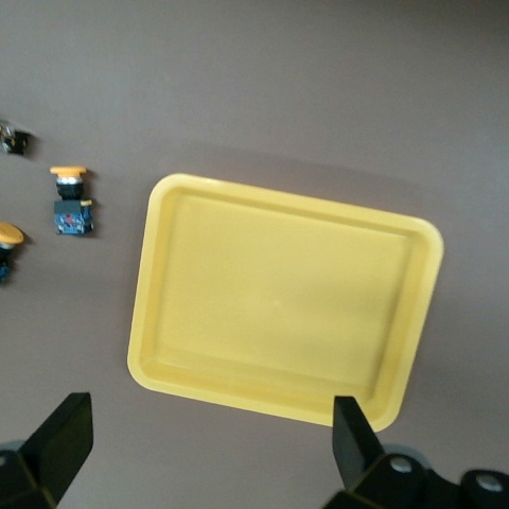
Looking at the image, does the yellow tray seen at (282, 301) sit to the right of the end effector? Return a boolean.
true
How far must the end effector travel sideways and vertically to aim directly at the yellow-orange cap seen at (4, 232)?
left by 10.7 inches / up by 2.0 inches
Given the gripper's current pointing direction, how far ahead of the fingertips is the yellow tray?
13.2 inches
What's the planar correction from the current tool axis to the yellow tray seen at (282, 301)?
right by 2.4 inches / down by 1.4 inches
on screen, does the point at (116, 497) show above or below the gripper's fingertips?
below
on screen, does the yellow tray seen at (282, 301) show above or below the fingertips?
above
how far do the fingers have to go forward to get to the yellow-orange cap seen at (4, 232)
13.1 inches
